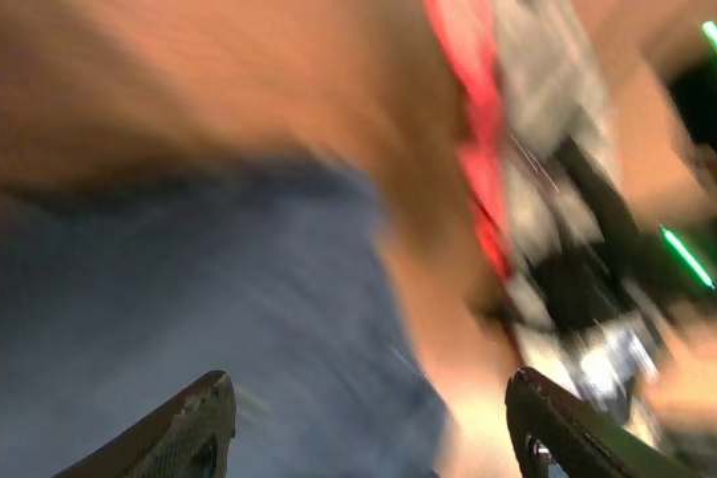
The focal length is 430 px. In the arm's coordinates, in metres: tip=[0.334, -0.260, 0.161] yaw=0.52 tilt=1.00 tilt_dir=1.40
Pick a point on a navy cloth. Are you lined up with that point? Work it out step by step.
Navy cloth: at (149, 284)
Where the gripper would land, going straight down: (129, 365)
Gap right in the picture ≈ 0.004 m
Gap up in the picture ≈ 0.041 m
Picture right, in the arm's axes = (cos(yaw), sin(yaw)) = (cos(0.52), sin(0.52)) = (0.868, 0.497)
Picture up, in the arm's axes = (-sin(yaw), cos(yaw)) = (-0.497, 0.868)
Move = gap right × picture right + gap up × picture up = 0.004 × (0.868, 0.497) + 0.041 × (-0.497, 0.868) = (-0.017, 0.038) m
Target = tip + move = (0.334, -0.260) + (-0.017, 0.038) = (0.317, -0.222) m
Length of the move = √((-0.017)² + 0.038²) = 0.042 m
Lined up (within 0.02 m)? 0.042 ≥ 0.02, so no
